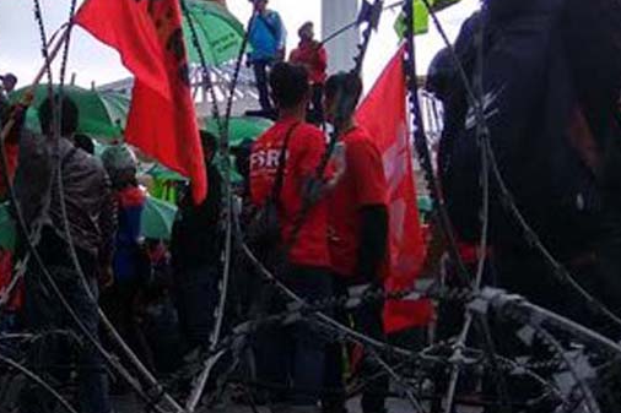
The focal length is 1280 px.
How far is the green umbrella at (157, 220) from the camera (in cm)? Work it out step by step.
Opposite edges: (161, 199), (150, 239)
True size ≈ 30.4 cm
Size in pixels = sqrt((161 - 150)^2 + (239 - 199)^2) = 41 px
Distance from the camera = focal length * true size / size in pixels = 1280 * 30.4 / 41 = 949.1 cm
